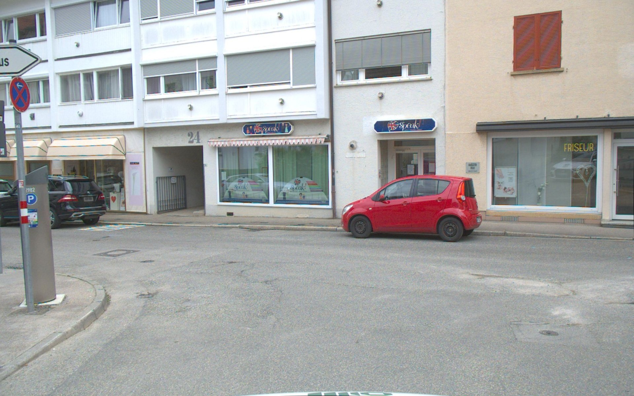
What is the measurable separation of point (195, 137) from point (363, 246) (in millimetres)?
10510

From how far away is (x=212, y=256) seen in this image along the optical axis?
11.9 metres

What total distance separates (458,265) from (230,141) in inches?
469

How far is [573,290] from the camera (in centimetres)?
773

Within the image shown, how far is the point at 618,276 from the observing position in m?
8.43

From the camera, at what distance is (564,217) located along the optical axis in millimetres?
15195

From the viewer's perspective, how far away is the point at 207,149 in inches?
802

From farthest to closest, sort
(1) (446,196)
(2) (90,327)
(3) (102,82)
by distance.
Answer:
(3) (102,82)
(1) (446,196)
(2) (90,327)

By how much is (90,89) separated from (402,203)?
52.1 ft

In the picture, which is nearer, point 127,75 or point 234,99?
point 234,99

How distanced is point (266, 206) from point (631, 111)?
1177 cm

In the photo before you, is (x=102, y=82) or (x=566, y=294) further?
(x=102, y=82)

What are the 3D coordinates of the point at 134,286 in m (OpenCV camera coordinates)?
(-3.21, 1.49, 9.13)

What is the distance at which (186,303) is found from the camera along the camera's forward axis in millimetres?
7641

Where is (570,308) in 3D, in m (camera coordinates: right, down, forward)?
(3.16, 1.38, 6.80)

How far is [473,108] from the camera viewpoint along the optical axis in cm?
1608

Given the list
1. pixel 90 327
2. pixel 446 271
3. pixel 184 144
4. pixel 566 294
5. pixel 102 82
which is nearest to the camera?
pixel 90 327

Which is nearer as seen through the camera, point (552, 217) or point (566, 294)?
point (566, 294)

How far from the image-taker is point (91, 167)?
25.1 meters

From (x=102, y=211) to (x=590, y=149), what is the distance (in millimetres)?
16197

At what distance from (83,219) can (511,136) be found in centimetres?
1481

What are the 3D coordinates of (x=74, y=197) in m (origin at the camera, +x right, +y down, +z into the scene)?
(-8.60, 0.08, 18.50)

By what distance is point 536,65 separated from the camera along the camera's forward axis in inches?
600
